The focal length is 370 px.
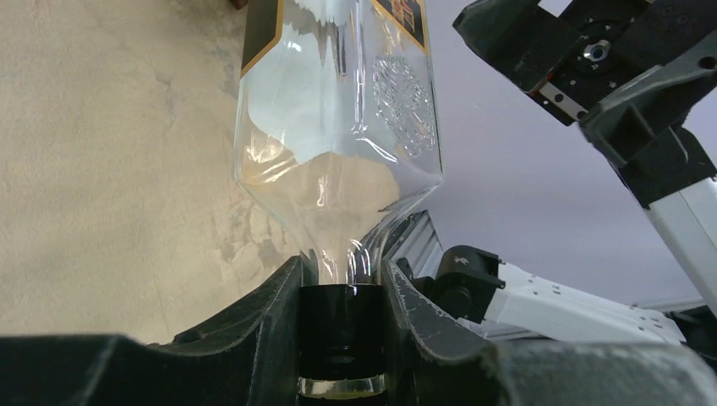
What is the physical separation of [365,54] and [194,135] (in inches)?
9.14

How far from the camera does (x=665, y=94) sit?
20.8cm

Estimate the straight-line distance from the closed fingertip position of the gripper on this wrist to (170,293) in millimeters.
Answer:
168

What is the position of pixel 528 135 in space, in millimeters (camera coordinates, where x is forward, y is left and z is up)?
(642, -293, 121)

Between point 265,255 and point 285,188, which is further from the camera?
point 265,255

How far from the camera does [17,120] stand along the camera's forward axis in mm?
205

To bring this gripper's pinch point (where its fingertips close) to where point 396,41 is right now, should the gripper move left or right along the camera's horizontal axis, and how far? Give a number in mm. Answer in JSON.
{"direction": "right", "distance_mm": 20}

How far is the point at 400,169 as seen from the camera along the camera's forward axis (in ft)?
0.43

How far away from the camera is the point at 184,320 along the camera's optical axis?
255mm

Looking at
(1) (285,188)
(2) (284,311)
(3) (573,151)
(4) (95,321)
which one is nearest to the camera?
(2) (284,311)

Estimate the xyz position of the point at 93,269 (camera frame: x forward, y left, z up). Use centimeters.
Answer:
(21.6, 16.1, -3.9)

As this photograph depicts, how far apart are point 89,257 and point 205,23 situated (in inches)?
10.15

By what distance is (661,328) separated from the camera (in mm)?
395

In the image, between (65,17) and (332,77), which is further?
(65,17)

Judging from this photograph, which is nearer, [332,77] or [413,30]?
[332,77]

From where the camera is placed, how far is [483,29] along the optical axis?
0.23 m

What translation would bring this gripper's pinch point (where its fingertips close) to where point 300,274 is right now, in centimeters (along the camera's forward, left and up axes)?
(-2.0, 1.5, 0.0)

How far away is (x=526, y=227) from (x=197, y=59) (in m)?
0.61

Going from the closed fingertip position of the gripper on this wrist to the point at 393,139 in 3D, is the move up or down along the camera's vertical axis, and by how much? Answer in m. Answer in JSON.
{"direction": "up", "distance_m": 0.047}

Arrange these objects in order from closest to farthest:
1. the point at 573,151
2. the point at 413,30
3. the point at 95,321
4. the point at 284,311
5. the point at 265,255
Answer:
1. the point at 284,311
2. the point at 413,30
3. the point at 95,321
4. the point at 265,255
5. the point at 573,151

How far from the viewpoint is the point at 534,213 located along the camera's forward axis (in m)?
0.68

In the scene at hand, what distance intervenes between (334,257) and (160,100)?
0.25m

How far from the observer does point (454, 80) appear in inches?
26.13

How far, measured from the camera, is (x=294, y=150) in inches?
4.78

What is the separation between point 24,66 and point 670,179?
18.98 inches

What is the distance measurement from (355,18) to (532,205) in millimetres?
635

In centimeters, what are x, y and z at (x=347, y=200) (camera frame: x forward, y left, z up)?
(12.2, 0.5, 0.1)
